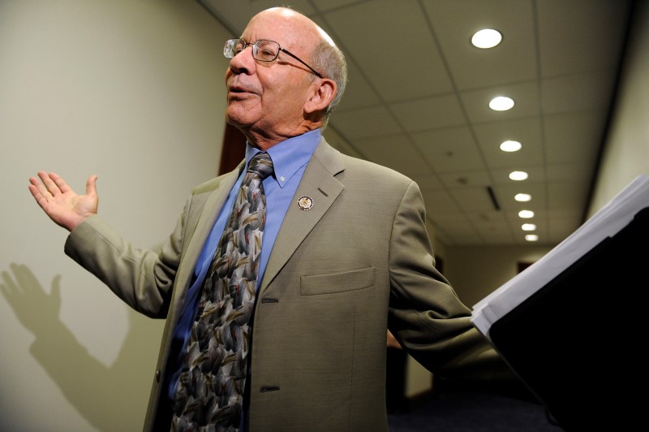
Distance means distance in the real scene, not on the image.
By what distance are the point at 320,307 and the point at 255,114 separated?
1.90ft

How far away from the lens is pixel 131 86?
2.17 meters

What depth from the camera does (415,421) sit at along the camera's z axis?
5.12 metres

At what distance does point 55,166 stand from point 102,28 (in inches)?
29.6

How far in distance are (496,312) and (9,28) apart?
2040mm

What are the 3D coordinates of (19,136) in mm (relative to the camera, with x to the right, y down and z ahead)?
(-1220, -319, 1636)

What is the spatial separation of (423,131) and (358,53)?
1.46 m

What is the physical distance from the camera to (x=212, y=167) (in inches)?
108

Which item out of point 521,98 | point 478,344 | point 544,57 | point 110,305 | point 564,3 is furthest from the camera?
point 521,98

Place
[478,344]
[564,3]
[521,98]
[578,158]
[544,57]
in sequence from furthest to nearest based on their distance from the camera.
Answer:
[578,158], [521,98], [544,57], [564,3], [478,344]

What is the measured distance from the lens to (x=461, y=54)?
9.64 ft

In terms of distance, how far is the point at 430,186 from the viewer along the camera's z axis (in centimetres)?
581

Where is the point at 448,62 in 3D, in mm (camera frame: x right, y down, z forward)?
(924, -1142, 3059)

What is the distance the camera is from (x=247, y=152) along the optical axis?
1.27 metres

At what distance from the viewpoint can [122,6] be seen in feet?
6.96

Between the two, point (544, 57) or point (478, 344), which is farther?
point (544, 57)

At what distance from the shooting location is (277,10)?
1265mm

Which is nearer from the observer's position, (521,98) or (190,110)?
(190,110)

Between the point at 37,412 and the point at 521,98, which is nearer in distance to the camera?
the point at 37,412

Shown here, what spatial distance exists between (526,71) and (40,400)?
3.55 m

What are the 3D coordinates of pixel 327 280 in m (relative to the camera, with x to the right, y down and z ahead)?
(0.01, 0.15, 0.94)

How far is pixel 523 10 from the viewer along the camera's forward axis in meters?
2.50

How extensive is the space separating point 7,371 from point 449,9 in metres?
2.89
